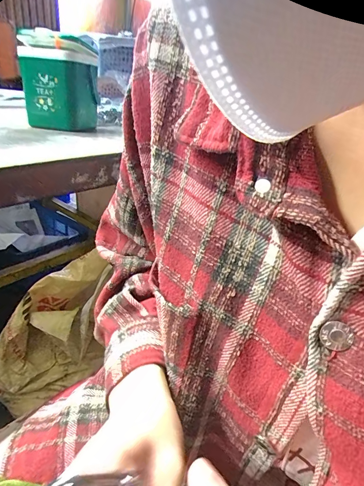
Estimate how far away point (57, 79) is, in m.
0.55
